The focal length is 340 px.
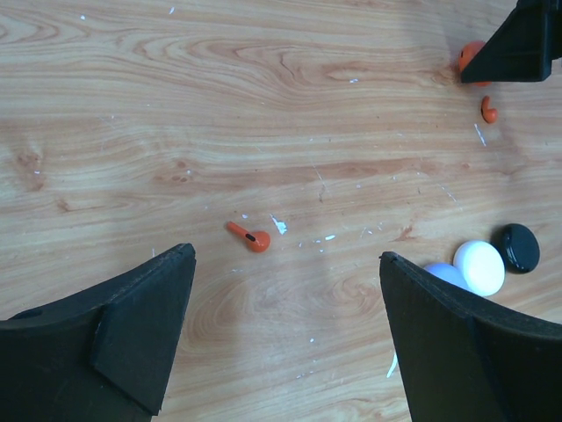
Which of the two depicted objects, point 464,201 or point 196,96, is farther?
point 464,201

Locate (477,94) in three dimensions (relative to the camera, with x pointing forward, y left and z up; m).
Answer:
(0.377, -0.212, 0.133)

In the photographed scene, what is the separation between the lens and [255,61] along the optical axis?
286 mm

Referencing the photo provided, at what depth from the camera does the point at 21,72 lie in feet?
0.729

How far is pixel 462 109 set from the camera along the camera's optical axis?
1.190 ft

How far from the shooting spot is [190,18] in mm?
274

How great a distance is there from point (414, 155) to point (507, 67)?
0.116m

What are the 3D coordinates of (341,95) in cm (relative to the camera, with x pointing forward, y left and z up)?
(31.0, -4.9, 10.7)

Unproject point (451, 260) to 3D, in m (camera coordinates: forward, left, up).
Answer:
(0.311, -0.151, -0.042)

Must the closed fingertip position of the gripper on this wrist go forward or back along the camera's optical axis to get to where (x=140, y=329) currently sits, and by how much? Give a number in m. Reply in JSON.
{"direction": "back", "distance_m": 0.051}

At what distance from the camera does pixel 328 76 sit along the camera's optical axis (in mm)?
310

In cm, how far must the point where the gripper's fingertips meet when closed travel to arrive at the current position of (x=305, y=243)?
11.7

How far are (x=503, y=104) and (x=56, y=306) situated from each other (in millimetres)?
458

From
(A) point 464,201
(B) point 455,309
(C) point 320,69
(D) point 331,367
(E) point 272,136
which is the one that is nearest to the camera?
(B) point 455,309

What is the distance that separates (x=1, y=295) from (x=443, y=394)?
228 mm

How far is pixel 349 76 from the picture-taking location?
0.318 metres

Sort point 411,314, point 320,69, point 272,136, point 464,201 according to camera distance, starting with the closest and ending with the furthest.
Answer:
point 411,314 < point 272,136 < point 320,69 < point 464,201

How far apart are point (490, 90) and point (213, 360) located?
1.318 ft

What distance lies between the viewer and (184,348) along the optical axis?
220 millimetres

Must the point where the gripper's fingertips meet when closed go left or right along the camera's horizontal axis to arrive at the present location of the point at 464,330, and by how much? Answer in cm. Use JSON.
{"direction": "right", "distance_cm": 4.1}

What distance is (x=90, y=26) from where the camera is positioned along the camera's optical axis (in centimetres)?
24.5

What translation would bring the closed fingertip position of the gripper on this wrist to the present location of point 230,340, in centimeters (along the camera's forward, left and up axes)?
(8.1, 3.7, -6.7)

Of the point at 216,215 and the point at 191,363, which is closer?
the point at 191,363

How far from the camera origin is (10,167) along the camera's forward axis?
0.683 ft

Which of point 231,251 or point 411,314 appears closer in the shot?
point 411,314

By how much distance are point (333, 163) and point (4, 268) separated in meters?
0.235
